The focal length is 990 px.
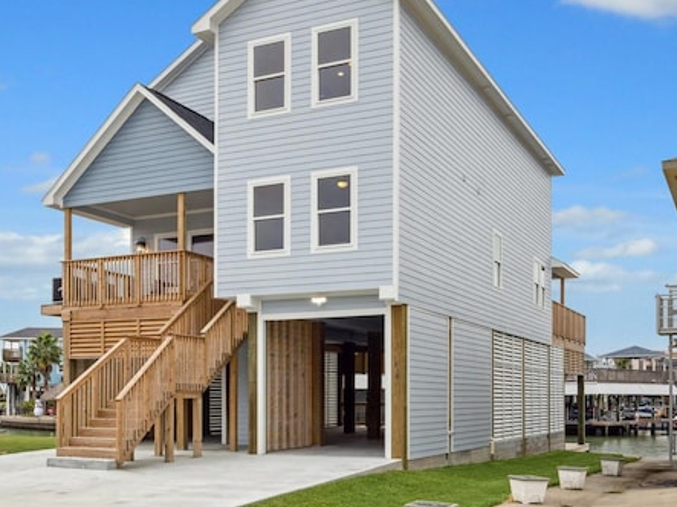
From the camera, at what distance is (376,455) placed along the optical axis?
802 inches

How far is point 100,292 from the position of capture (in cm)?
2264

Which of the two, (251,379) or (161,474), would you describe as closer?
(161,474)

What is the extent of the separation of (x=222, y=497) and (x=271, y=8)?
1066cm

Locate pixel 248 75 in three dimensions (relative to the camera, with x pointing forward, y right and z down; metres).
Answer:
(20.45, -1.87, -3.70)

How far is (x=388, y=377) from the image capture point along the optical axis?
19.1 meters

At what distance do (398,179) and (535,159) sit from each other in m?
14.2

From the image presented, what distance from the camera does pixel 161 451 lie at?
773 inches

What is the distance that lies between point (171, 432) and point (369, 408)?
10121mm

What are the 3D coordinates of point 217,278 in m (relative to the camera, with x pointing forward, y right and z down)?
(20.48, -2.50, 0.52)

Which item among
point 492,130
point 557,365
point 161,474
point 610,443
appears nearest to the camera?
point 161,474

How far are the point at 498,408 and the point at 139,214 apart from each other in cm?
1061

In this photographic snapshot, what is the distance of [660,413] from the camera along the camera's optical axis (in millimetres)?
80049

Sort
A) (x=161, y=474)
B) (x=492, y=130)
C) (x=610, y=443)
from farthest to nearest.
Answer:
(x=610, y=443) → (x=492, y=130) → (x=161, y=474)

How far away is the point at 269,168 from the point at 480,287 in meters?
7.42

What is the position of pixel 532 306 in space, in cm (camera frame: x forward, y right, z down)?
(3065, 590, 160)

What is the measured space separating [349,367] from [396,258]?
43.6 feet

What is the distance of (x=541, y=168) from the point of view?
33.0m

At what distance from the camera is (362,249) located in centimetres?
1903

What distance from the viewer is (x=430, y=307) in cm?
2074

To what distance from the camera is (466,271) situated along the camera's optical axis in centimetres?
2378

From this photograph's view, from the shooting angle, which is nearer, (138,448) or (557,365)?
(138,448)
